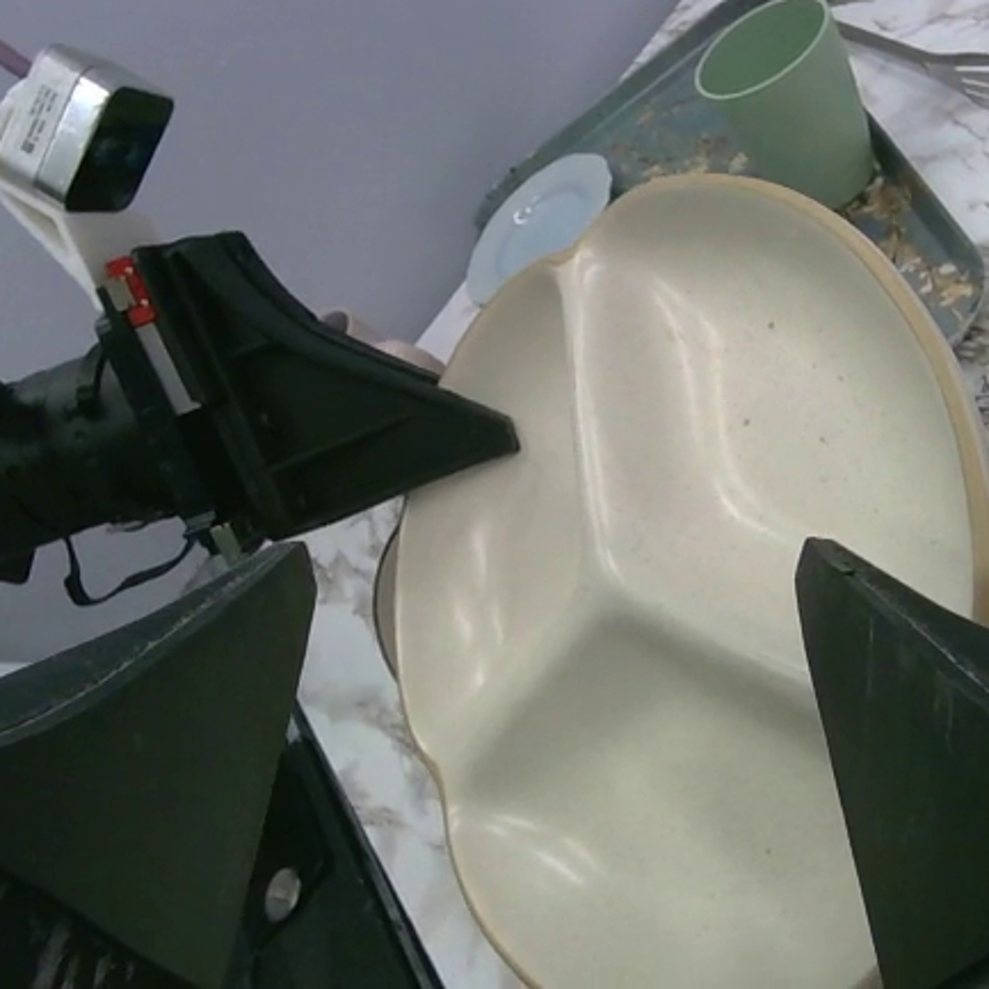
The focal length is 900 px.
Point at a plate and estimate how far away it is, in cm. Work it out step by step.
Pixel: (540, 222)
Edge pixels: (469, 293), (603, 158)
Size in pixels = sqrt((603 - 469)**2 + (293 - 158)**2) = 190 px
True size ~ 15.0 cm
Depth = focal length * true size / size in pixels = 900 * 15.0 / 190 = 71.1 cm
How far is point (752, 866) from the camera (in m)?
0.204
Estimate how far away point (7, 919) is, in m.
0.073
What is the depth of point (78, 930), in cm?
8.2
